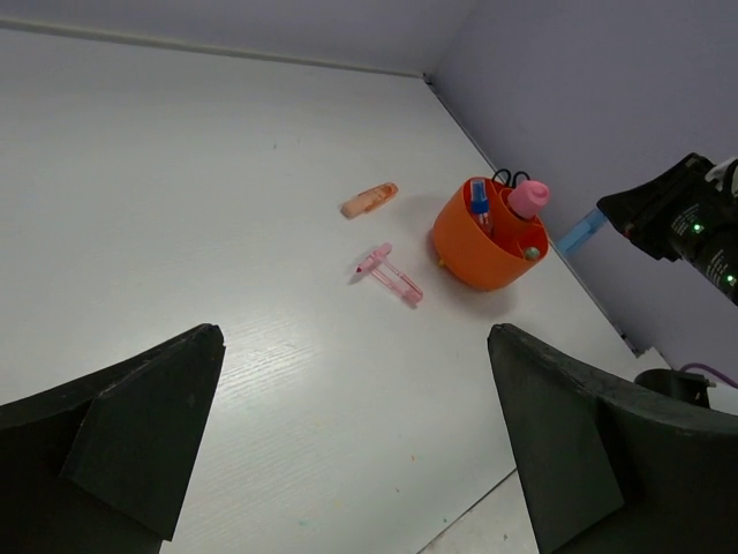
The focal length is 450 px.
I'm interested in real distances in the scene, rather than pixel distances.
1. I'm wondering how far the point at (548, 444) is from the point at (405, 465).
36.4 cm
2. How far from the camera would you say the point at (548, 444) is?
10.4 cm
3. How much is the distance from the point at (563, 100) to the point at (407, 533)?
76.5 cm
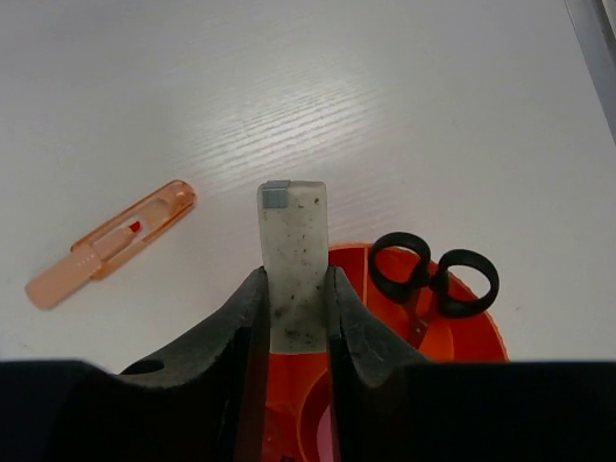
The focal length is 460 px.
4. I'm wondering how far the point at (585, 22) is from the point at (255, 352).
35.4 cm
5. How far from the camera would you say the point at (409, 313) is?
23.3 cm
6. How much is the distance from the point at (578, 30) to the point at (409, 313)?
25.0 cm
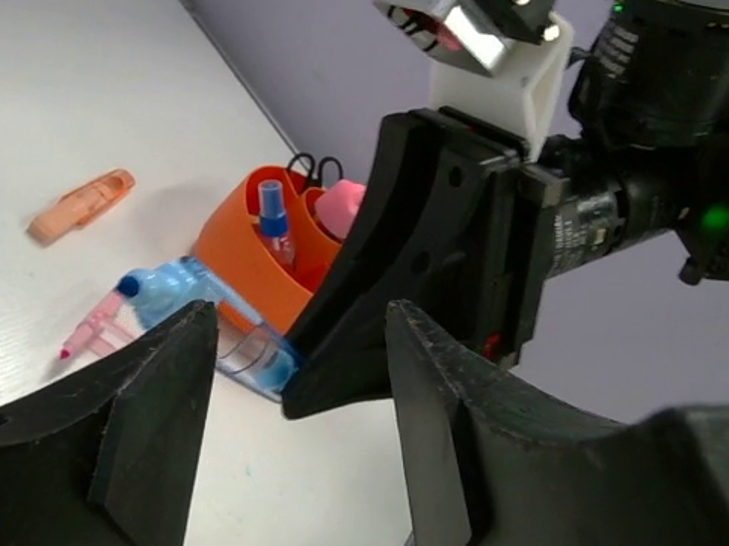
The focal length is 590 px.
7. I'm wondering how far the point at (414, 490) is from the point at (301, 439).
40.0 cm
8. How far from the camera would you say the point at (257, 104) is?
77.7 cm
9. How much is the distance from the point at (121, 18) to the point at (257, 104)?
19.8 cm
